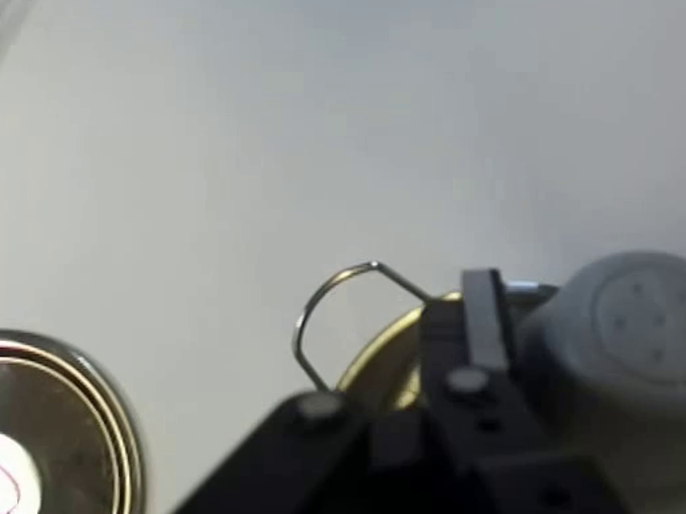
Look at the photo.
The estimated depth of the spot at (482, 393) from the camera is 4.9 in.
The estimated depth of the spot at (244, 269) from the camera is 12.0 in.
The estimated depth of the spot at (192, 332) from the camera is 12.1 in.
